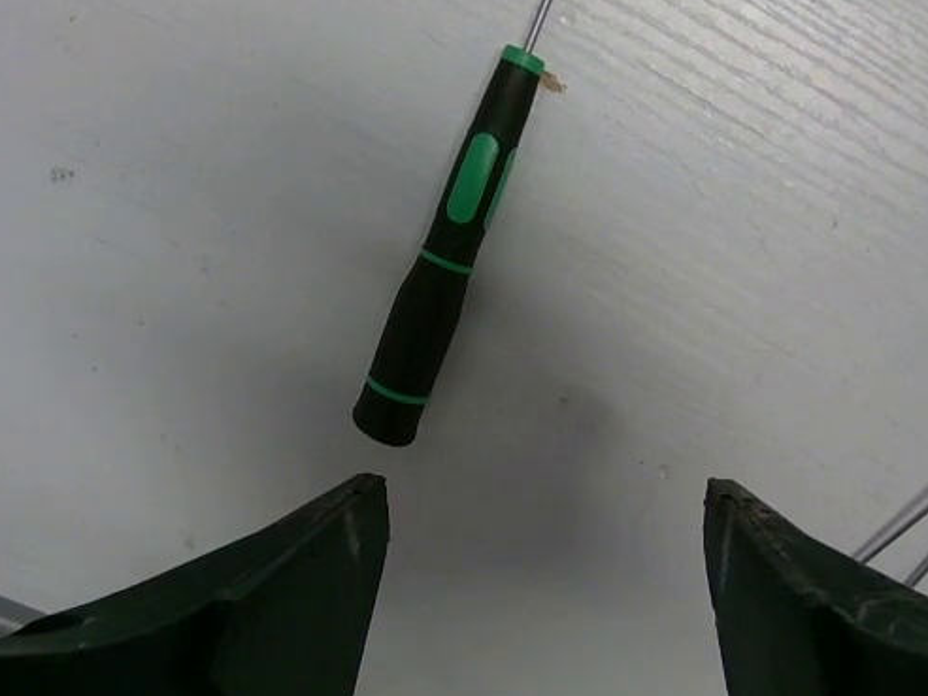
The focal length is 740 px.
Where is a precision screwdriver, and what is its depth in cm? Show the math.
Location: (425, 310)
Endpoints: (446, 186), (498, 205)
Apparent size = √((498 - 446)² + (205 - 186)²) = 55 px
Real size ≈ 1.3 cm
Depth = focal length × real size / apparent size = 740 × 1.3 / 55 = 17.5 cm
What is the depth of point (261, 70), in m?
0.170
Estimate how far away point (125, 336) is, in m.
0.193
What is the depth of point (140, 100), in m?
0.172
